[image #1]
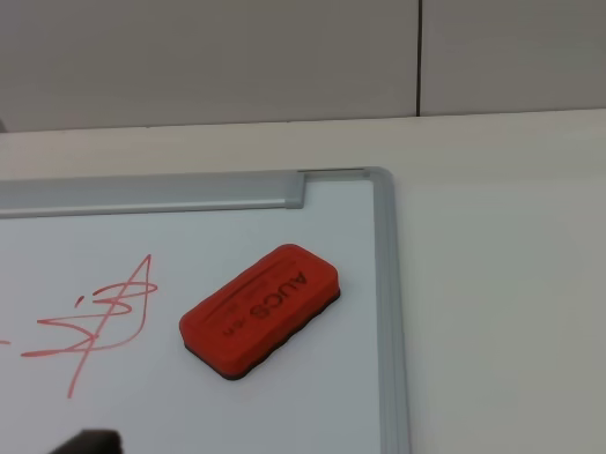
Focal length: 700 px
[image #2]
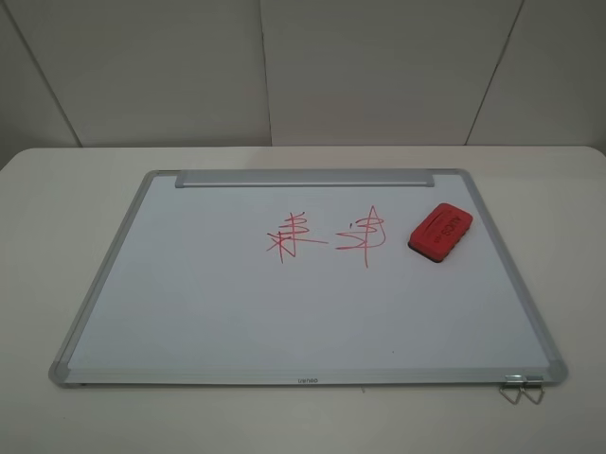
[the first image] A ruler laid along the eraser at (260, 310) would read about 105 millimeters.
